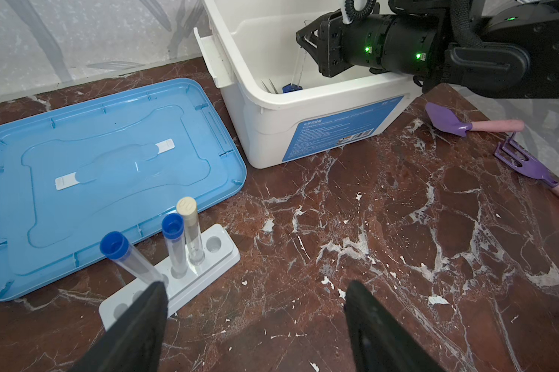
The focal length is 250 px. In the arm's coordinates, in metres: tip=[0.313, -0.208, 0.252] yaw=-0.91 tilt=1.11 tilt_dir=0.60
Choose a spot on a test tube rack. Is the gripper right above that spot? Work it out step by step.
Test tube rack: pixel (221, 258)
Spot straight below the gripper: (229, 334)
Error right in the picture ~ -0.014 m
Error up in the picture ~ 0.065 m
Picture right, in the arm's axes = (cos(yaw), sin(yaw)) = (cos(-0.91), sin(-0.91)) = (0.614, -0.790)
Picture up, in the arm's axes = (-sin(yaw), cos(yaw)) = (0.790, 0.614)
Move = error right * picture right + error up * picture up = -0.014 * (0.614, -0.790) + 0.065 * (0.790, 0.614) = (0.043, 0.051) m
New position = tip + move = (0.313, -0.208) + (0.043, 0.051) = (0.356, -0.157) m
Length of the move = sqrt(0.043**2 + 0.051**2) = 0.067 m
Lined up (within 0.02 m)? 0.067 >= 0.02, so no
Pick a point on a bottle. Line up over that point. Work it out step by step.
Bottle: pixel (187, 207)
Spot straight below the gripper: (229, 334)
Error right in the picture ~ -0.042 m
Error up in the picture ~ 0.070 m
Picture right, in the arm's axes = (cos(yaw), sin(yaw)) = (cos(-0.91), sin(-0.91)) = (0.614, -0.790)
Picture up, in the arm's axes = (-sin(yaw), cos(yaw)) = (0.790, 0.614)
Move = error right * picture right + error up * picture up = -0.042 * (0.614, -0.790) + 0.070 * (0.790, 0.614) = (0.030, 0.076) m
New position = tip + move = (0.313, -0.208) + (0.030, 0.076) = (0.343, -0.132) m
Length of the move = sqrt(0.030**2 + 0.076**2) = 0.082 m
Lined up before the move (within 0.02 m)? 0.082 >= 0.02, so no
